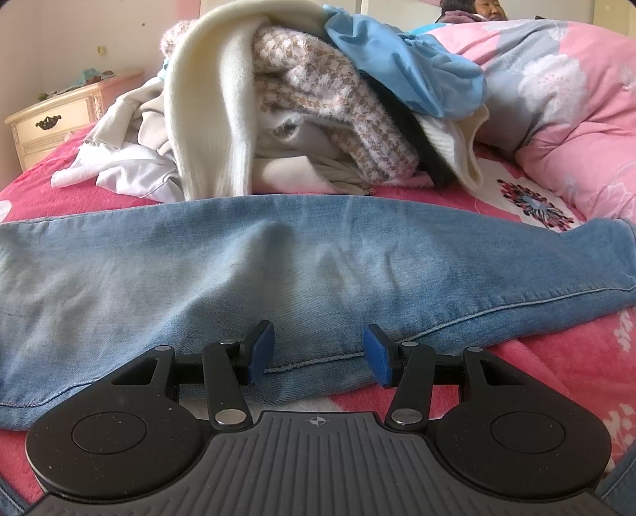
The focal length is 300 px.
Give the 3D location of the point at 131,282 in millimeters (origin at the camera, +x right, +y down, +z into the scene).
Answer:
(-121, 13, 165)

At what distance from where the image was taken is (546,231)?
0.823 ft

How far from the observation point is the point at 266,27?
19.2 cm

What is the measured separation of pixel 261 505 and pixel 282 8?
304 millimetres

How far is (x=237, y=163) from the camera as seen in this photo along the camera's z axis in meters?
0.23

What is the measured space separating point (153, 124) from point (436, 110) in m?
0.28

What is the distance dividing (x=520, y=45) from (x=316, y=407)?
0.56 meters

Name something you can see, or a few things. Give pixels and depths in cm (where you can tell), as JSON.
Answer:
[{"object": "pink bedspread", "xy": [557, 369], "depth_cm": 13.5}, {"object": "cream nightstand", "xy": [52, 123]}]

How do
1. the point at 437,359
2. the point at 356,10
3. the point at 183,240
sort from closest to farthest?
the point at 437,359
the point at 183,240
the point at 356,10

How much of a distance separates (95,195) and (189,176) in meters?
0.12

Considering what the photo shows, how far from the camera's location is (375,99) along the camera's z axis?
21.1 centimetres

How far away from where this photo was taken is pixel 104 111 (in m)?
0.72

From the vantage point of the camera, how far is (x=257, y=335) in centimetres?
11.6

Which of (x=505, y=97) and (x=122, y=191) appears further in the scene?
(x=505, y=97)

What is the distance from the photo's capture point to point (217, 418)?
60mm

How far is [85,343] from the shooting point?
0.408ft

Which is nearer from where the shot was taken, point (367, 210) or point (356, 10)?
point (367, 210)

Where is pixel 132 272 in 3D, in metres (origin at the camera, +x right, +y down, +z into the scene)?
(-0.124, 0.007, 0.171)
